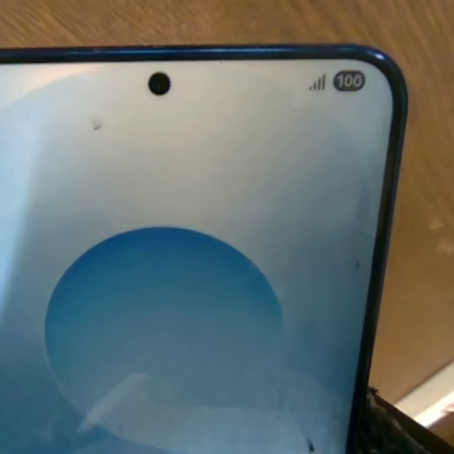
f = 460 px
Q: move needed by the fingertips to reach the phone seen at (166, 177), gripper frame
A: 0.001 metres left, 0.052 metres up and 0.002 metres back in the gripper frame.
